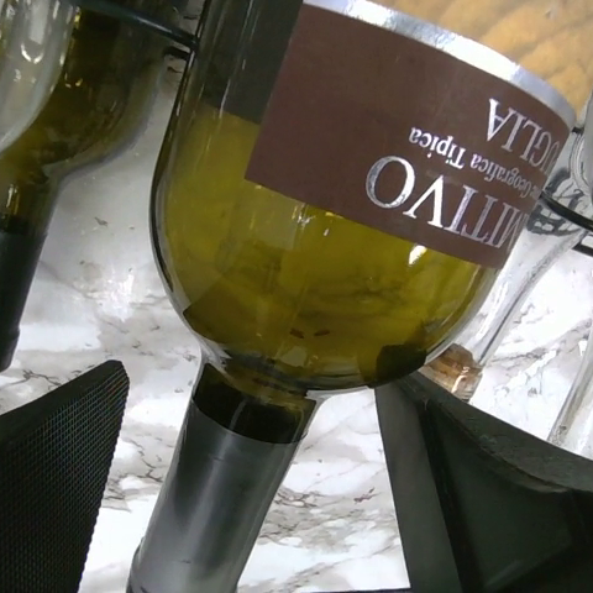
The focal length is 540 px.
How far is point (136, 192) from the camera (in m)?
0.248
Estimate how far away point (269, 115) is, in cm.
9.1
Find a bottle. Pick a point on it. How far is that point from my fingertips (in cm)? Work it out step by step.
Where the fingertips would meet: pixel (249, 370), depth ≈ 14.9 cm
Bottle: pixel (356, 167), depth ≈ 8.9 cm
Forward = object depth - fingertip depth = 8.9 - 14.9 = -6.0 cm
Right of the fingertips ≈ 2.1 cm
Down from the fingertips ≈ -4.1 cm
Distance = √(forward² + right² + down²) = √((-6.0)² + 2.1² + (-4.1)²) = 7.6 cm
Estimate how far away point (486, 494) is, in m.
0.076
